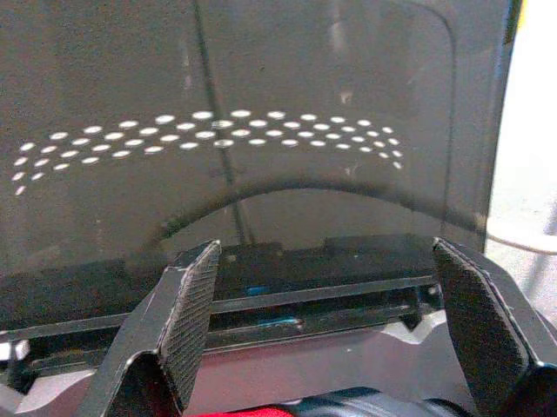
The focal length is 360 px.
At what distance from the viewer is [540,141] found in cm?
28.0

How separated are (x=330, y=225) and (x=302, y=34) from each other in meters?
0.136

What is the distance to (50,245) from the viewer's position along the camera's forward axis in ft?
0.782

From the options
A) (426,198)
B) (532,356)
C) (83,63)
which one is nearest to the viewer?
(532,356)

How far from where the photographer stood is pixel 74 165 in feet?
0.737

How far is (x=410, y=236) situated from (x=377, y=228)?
0.100 feet

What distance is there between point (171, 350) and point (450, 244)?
0.253 feet

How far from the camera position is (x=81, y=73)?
20.6 cm

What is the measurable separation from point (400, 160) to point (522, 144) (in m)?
0.105

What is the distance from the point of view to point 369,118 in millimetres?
247

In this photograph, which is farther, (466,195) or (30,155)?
(466,195)

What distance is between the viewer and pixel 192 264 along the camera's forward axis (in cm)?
8.9

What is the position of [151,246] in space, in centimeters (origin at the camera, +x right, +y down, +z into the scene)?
(-9.2, 2.8, 25.3)

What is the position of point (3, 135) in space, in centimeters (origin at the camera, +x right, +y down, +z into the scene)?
(-16.6, -4.3, 21.0)

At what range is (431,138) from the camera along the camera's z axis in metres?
0.260

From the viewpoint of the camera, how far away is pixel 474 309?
0.264 feet

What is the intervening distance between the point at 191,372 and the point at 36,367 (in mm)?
235

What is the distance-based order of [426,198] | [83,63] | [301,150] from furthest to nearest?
[426,198] > [301,150] > [83,63]

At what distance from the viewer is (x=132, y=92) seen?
21.5 centimetres

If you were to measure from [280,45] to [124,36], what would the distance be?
0.092m

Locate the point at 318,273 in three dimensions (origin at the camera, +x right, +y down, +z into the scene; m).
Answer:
(0.032, 0.054, 0.286)

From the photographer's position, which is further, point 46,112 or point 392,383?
point 392,383

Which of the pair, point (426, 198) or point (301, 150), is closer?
point (301, 150)
